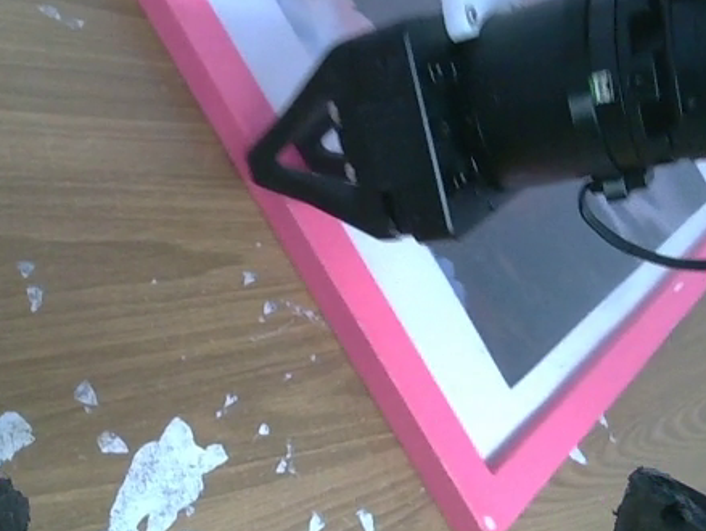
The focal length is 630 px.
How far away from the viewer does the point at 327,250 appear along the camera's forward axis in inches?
10.69

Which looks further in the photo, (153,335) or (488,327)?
(488,327)

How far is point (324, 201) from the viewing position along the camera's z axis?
233mm

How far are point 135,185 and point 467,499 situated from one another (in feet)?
0.62

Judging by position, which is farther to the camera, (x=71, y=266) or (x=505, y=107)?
(x=71, y=266)

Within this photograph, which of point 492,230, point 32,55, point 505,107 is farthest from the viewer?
point 492,230

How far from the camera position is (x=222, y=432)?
235mm

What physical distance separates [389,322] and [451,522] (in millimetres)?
92

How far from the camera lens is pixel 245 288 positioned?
26.2 centimetres

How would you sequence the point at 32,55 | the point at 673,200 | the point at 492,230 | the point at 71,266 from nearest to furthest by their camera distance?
1. the point at 71,266
2. the point at 32,55
3. the point at 492,230
4. the point at 673,200

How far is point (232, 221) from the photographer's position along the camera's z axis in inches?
10.61

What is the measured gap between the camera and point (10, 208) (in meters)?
0.22

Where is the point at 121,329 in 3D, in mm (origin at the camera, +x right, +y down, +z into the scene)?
(-85, 23, 227)

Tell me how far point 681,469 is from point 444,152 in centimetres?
29.9

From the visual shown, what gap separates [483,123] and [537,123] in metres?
0.02

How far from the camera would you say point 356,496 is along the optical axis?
25.6 centimetres

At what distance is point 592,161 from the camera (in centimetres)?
18.6

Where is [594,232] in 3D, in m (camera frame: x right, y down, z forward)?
(0.152, -0.021, 0.408)

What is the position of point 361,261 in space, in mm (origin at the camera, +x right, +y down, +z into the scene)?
(3, -2, 280)

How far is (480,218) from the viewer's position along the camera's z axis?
7.97 inches

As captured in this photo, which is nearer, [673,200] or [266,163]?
[266,163]

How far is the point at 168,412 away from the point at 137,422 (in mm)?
12

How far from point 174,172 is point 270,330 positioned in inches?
3.05
